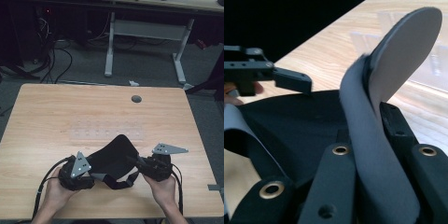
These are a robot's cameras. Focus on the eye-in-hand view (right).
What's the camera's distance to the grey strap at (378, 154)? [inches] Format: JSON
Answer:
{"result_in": 2.7}
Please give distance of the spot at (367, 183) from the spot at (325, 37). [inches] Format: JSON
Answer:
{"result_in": 20.3}
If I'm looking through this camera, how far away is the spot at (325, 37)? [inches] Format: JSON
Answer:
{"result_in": 20.9}
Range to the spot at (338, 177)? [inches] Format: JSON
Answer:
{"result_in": 2.5}
